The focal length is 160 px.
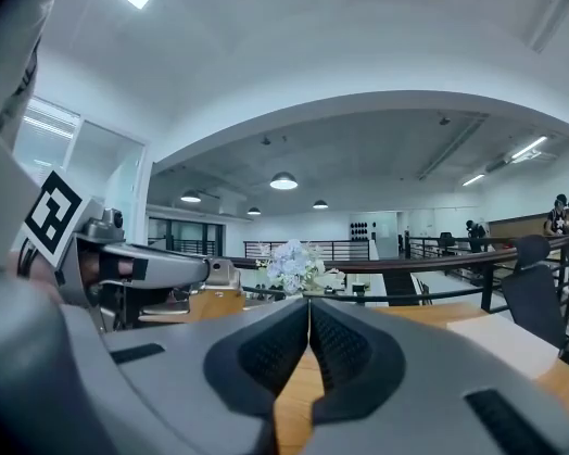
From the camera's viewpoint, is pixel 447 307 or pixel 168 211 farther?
pixel 168 211

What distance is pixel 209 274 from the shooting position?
17.4 cm

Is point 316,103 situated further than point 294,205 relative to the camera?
No

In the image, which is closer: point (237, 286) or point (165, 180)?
point (237, 286)

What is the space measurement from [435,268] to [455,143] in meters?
4.29

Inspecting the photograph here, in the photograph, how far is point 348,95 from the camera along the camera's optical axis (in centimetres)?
90.9

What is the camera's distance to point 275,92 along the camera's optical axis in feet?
3.87

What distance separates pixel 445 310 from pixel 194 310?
39.08 inches

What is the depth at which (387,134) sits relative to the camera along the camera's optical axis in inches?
115.74

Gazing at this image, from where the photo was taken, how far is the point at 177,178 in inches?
177.82

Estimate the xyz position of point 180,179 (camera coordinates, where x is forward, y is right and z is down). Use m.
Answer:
(4.587, -3.205, -1.402)

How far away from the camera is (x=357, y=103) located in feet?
3.16

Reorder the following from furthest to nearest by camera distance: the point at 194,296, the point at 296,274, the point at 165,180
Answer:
the point at 165,180 → the point at 296,274 → the point at 194,296

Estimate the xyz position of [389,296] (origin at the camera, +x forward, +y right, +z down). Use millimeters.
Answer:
(831, 618, 434)

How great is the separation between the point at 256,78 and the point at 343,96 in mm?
966

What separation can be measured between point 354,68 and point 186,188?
207.01 inches

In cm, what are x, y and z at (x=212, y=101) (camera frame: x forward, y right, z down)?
(153.2, -87.1, -140.4)

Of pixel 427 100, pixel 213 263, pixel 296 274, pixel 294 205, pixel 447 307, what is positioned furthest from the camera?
pixel 294 205

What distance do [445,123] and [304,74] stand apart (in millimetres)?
2404

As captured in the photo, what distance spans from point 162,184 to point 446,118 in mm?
6691

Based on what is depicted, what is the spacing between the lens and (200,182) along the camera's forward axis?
4980 millimetres

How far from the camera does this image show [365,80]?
0.86 metres

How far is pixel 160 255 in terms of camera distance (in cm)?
13.8
